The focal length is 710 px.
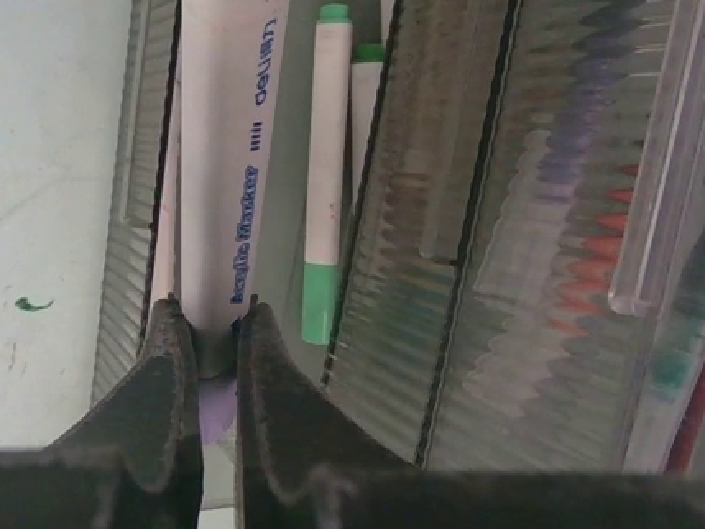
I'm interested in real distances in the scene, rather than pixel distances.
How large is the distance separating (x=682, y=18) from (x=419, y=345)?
9.4 centimetres

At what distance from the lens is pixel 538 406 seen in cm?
17.1

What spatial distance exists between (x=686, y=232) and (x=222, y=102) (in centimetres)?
8.7

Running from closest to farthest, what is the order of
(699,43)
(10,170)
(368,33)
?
(699,43)
(10,170)
(368,33)

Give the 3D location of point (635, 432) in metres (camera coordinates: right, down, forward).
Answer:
(0.057, 0.035, 0.161)

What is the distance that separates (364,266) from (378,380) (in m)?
0.03

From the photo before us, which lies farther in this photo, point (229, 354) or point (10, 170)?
point (10, 170)

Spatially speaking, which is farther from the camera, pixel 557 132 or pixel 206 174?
pixel 557 132

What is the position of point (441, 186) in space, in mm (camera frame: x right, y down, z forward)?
(21, -19, 180)

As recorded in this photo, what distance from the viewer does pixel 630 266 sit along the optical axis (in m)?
0.13

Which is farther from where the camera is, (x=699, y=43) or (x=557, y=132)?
(x=557, y=132)

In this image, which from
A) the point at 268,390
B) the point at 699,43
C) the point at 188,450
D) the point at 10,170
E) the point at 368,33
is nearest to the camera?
the point at 188,450

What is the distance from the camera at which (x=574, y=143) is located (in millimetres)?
165

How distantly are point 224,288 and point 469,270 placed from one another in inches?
3.14

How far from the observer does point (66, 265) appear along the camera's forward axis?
0.23m

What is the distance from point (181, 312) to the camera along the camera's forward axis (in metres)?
0.13

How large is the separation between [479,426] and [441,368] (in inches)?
0.62

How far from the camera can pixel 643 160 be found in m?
0.13

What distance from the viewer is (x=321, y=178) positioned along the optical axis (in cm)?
25.9

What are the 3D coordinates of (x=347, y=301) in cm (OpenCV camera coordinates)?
(-0.2, 1.1, 21.8)

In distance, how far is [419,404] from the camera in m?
0.18

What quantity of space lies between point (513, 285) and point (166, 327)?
8.7cm

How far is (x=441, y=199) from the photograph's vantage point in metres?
0.18
